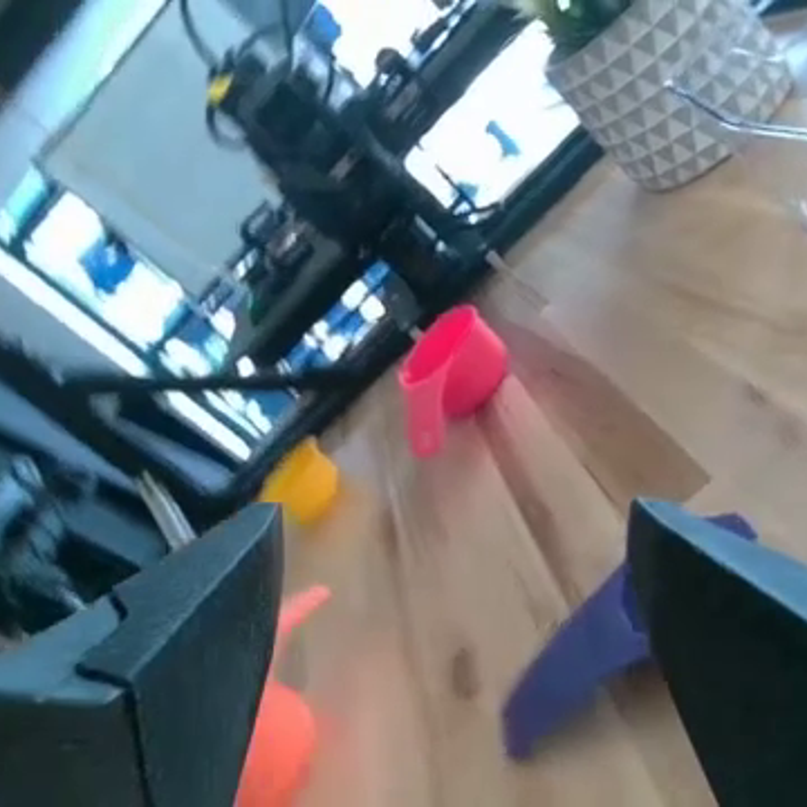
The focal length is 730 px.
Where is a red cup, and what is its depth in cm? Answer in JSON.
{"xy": [453, 368], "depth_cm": 52.3}
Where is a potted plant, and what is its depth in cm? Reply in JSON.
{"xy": [642, 48], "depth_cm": 47.6}
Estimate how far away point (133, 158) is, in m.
2.917
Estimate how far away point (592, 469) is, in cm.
39.5
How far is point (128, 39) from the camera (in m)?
2.833
